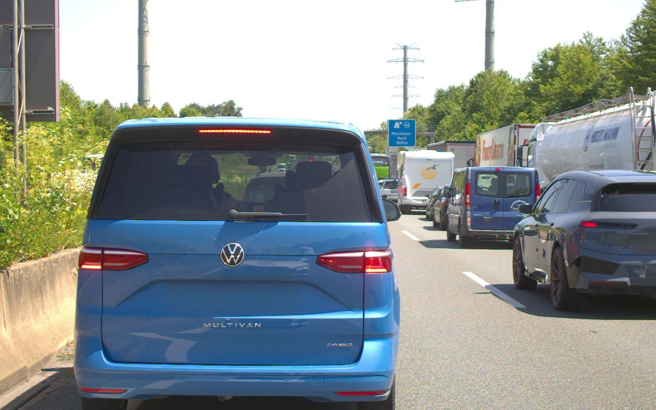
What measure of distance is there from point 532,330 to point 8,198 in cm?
569

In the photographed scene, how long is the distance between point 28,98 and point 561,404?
24.4 feet

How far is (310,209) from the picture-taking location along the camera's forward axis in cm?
672

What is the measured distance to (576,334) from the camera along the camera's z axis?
40.6 ft

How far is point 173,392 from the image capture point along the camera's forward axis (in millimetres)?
6588

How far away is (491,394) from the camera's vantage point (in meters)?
8.78

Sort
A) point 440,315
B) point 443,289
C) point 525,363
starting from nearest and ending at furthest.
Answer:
1. point 525,363
2. point 440,315
3. point 443,289

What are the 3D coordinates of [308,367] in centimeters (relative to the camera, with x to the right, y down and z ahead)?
(-10, 88, 666)

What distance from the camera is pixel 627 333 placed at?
499 inches

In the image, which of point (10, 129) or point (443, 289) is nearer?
point (10, 129)

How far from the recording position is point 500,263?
2307cm

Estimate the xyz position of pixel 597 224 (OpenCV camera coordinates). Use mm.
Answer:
(3037, 216, 13737)

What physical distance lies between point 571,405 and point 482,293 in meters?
8.43

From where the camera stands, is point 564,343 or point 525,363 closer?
point 525,363

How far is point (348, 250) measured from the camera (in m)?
6.69

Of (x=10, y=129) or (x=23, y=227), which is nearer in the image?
(x=23, y=227)

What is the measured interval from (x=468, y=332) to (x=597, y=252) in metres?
2.08

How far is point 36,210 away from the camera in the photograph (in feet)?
38.2

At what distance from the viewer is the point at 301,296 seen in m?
6.69

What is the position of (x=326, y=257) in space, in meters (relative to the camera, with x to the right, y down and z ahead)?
(-0.01, 0.28, 6.65)

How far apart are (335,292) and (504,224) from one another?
21.9 meters

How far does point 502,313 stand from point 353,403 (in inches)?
307

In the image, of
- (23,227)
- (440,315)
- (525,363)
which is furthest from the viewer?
(440,315)
